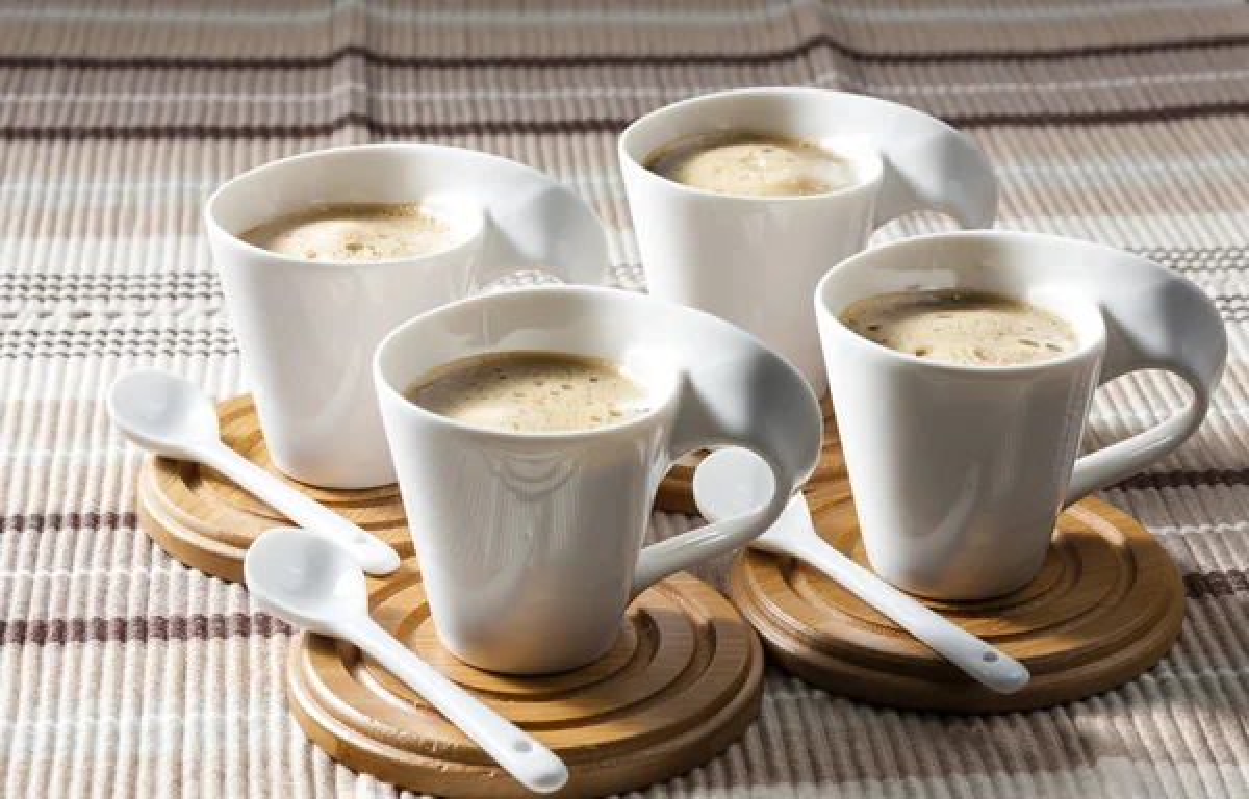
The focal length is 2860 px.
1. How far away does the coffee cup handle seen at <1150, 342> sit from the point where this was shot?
The estimated depth of the coffee cup handle seen at <1150, 342> from the camera is 32.2 inches.
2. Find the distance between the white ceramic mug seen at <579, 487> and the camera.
From the lens, the white ceramic mug seen at <579, 487> is about 29.5 inches away.
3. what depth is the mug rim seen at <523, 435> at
The range from the camera to the mug rim seen at <523, 435> is 29.0 inches.
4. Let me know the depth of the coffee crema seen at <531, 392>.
In camera coordinates, the coffee crema seen at <531, 392> has a depth of 30.7 inches.
